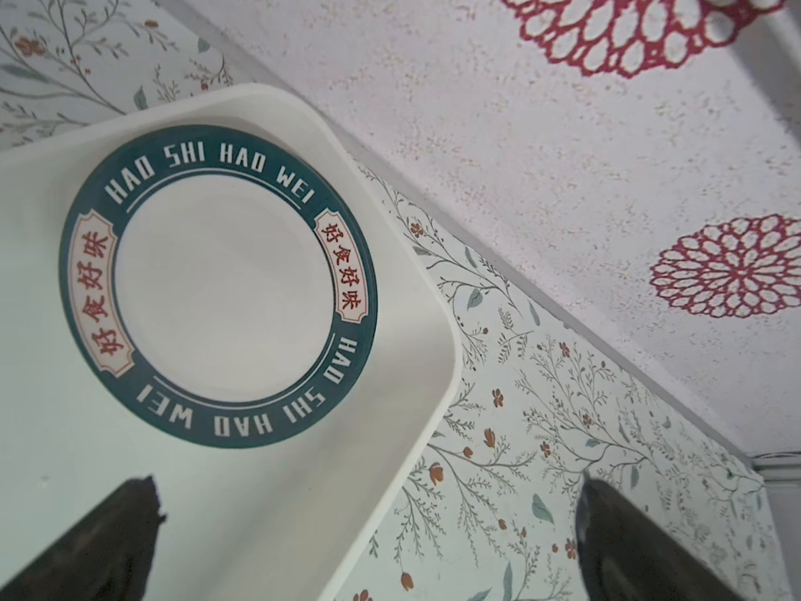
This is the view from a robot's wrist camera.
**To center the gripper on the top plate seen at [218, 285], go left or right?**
The top plate seen at [218, 285]? left.

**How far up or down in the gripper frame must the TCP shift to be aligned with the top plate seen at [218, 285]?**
Go 4.9 cm down.

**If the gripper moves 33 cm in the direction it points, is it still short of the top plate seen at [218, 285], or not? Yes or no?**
no

